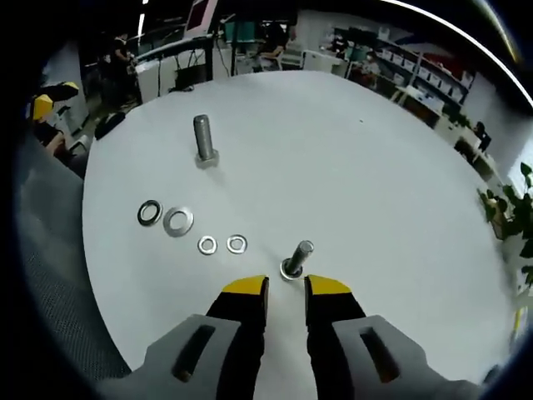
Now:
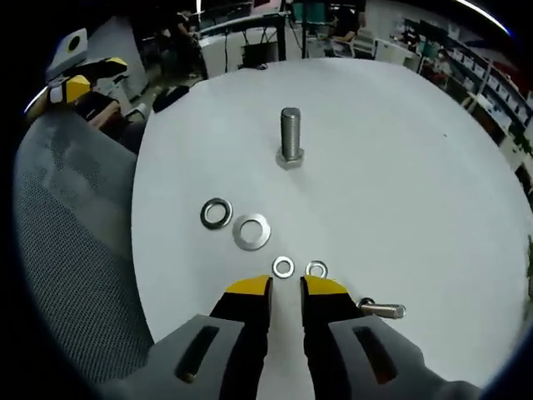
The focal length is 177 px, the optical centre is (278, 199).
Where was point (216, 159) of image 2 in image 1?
[148, 170]
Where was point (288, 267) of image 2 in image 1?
[211, 244]
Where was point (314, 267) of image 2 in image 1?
[234, 240]
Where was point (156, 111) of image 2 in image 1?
[97, 137]
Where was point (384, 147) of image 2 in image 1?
[294, 138]
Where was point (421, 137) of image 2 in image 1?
[335, 126]
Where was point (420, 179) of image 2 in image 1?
[333, 158]
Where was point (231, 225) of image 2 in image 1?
[161, 219]
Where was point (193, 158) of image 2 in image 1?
[130, 172]
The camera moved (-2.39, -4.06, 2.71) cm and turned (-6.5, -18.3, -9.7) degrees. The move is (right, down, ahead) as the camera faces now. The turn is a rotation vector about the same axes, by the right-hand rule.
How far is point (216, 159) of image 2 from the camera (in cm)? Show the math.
In image 1: (148, 170)
Lens distortion: too large to triangulate
Depth ≈ 21.3 cm
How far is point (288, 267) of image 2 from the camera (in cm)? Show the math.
In image 1: (211, 244)
Lens distortion: small
Corrected for the turn = (211, 244) rotated by (6.5, 18.3, 9.7) degrees = (267, 214)
Parallax in y = 214 - 267 = -53 px
Pixels from centre = 214 - 199 = 15 px
Depth = (focal length · move down - pixels from centre · move ahead) / parallax = (177 · (-4.06) - 15 · 2.71) / (-53) = (-718.62 - 40.65) / (-53) = -759.27 / (-53) = 14.3 cm
